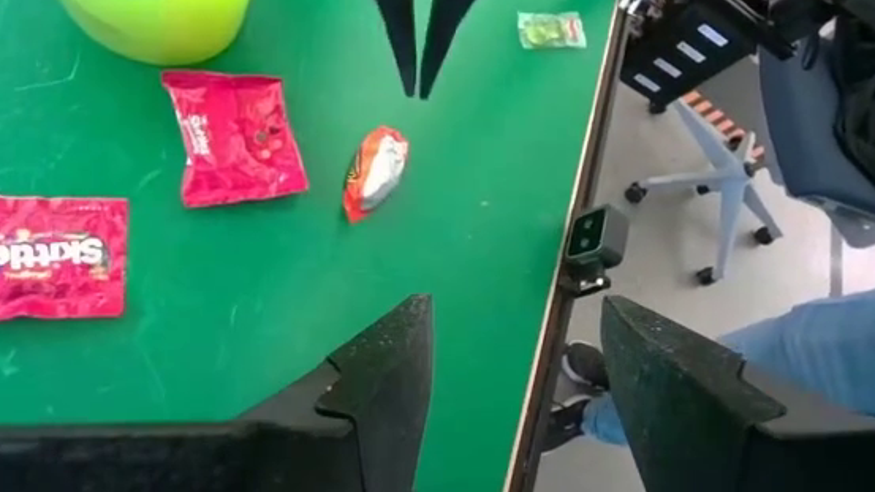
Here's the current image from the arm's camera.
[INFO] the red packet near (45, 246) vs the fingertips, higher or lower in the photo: higher
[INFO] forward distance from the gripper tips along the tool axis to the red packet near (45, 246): 17 cm
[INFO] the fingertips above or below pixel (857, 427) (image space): above
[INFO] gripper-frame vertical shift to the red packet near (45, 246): down: 5 cm
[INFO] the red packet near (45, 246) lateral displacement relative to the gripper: left: 25 cm
